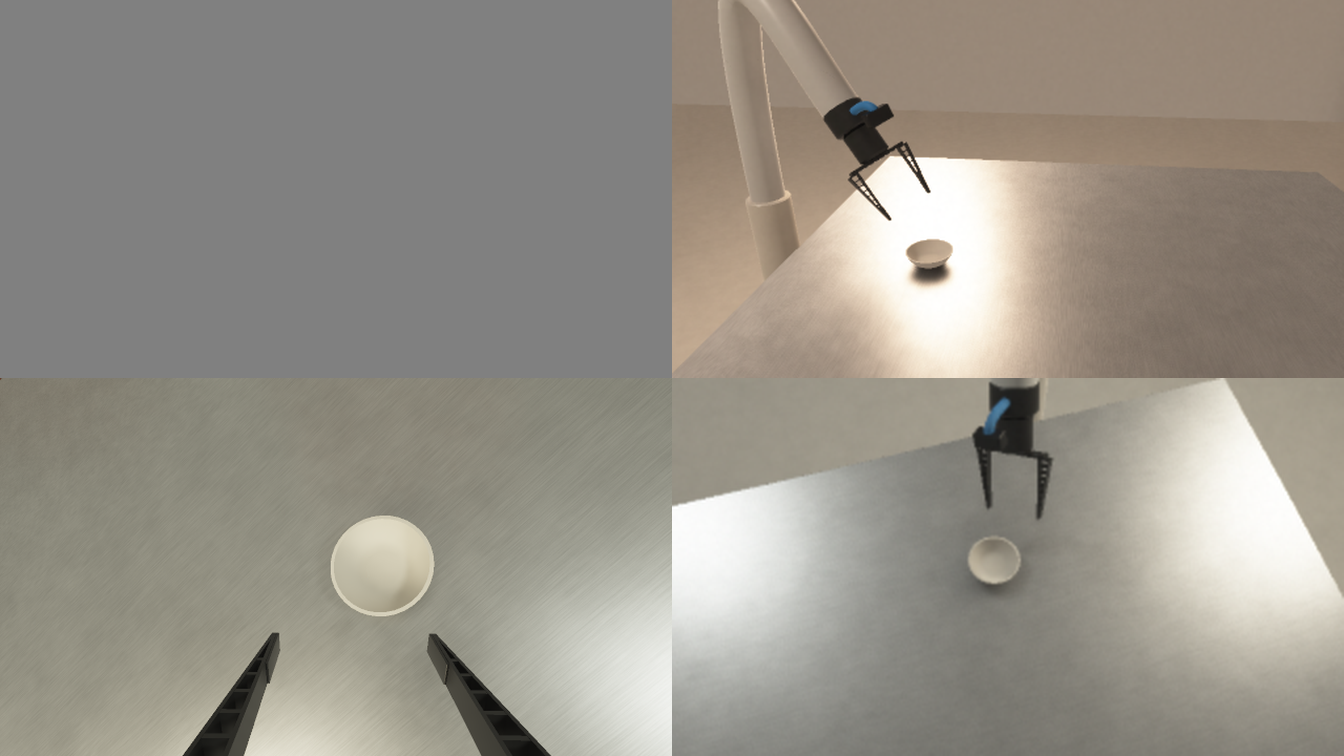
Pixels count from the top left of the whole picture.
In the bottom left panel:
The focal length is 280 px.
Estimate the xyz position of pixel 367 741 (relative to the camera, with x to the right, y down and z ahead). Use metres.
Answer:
(0.024, 0.137, 0.221)

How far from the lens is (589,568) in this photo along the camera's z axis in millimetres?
202

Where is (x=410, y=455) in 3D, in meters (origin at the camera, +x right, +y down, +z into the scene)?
(0.070, -0.106, 0.265)

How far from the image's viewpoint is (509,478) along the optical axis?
233 millimetres

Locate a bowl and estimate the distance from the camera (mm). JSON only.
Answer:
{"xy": [382, 565], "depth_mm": 245}

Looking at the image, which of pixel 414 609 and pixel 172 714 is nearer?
pixel 414 609

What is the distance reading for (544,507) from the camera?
220 millimetres

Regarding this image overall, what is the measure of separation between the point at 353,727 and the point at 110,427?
53.6 cm

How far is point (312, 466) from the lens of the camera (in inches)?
11.69

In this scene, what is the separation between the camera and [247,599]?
28.5cm

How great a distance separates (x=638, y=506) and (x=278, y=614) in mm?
295

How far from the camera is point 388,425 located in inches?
11.00

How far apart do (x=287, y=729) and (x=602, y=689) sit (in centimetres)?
23.3

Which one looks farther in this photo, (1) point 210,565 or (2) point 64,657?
(2) point 64,657

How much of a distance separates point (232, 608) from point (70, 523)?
319 millimetres

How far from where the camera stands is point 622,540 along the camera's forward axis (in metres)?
0.200

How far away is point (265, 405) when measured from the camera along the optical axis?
339 millimetres

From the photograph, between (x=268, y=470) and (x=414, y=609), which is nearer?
(x=414, y=609)
